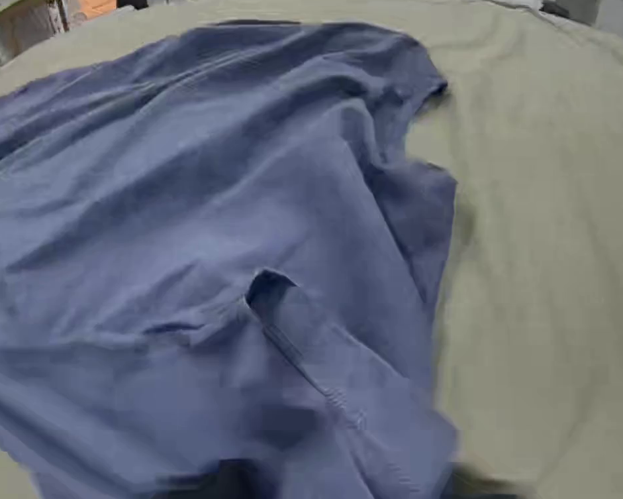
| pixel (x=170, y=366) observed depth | 18 cm |
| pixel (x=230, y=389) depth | 17 cm |
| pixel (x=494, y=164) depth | 21 cm |
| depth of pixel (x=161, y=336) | 19 cm |
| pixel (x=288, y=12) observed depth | 56 cm |
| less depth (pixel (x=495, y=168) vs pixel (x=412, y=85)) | Pixel (x=495, y=168) |
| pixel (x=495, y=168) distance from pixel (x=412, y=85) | 11 cm |
